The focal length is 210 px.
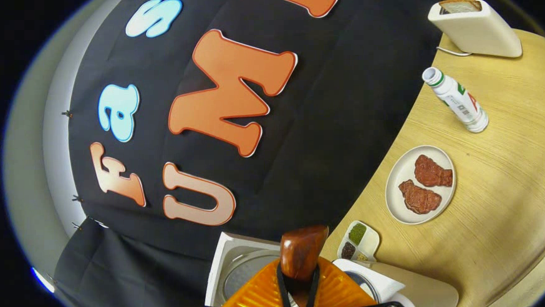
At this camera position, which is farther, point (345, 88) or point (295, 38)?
point (345, 88)

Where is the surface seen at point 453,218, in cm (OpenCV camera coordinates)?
(36.5, 14.3, 25.8)

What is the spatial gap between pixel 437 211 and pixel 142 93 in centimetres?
91.5

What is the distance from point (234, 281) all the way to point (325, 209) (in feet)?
1.713

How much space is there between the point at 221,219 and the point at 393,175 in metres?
0.667

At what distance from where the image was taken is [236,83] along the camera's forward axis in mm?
540

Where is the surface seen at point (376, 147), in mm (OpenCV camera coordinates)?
(355, -29, 617)

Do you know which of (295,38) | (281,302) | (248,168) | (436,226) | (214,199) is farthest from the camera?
(214,199)

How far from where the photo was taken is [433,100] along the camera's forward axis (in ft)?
1.383

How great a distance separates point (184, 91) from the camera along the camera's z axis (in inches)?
21.54

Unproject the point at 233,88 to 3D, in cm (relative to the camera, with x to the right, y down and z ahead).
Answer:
(-11.6, -21.5, 54.6)

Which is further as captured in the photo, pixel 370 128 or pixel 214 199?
pixel 214 199

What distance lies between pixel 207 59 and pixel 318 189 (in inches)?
23.95

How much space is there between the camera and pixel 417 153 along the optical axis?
16.52 inches

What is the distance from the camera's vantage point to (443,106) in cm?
38.0

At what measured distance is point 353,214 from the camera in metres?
0.640

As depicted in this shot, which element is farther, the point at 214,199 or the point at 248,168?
the point at 214,199

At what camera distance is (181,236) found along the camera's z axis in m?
0.812

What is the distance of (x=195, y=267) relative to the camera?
801mm

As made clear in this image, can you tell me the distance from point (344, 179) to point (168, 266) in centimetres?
95.8

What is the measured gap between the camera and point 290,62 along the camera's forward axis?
516 millimetres

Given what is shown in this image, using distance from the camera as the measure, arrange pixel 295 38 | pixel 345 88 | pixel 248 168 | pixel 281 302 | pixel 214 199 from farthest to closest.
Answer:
pixel 214 199 > pixel 248 168 > pixel 345 88 > pixel 295 38 > pixel 281 302

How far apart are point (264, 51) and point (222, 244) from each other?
0.546 meters
